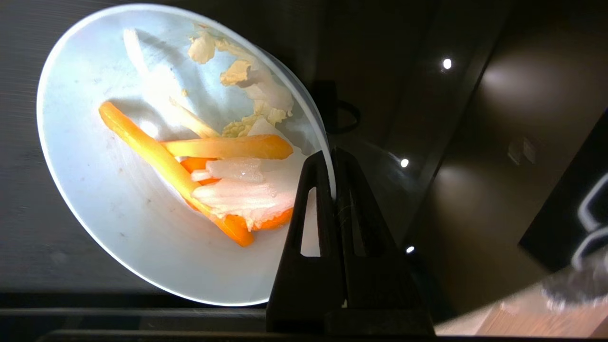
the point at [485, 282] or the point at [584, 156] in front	the point at [584, 156]
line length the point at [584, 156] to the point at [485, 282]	122 mm
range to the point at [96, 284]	209 mm
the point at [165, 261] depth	152 mm
